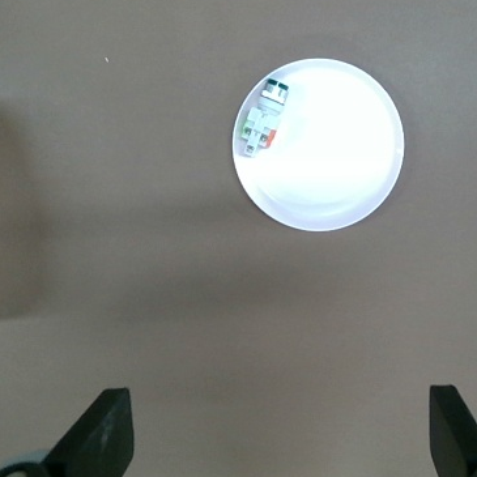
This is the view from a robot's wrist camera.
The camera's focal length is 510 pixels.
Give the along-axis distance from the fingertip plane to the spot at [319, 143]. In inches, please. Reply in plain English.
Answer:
About 16.1 inches, forward only.
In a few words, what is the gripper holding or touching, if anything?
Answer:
Nothing, its fingers are empty
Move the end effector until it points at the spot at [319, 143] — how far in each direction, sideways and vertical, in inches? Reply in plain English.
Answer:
The offset is 0.8 inches to the right and 3.5 inches up.
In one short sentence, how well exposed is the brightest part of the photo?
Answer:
The brightest part is overexposed to plain white, with little detail visible.
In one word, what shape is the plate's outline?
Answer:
Round
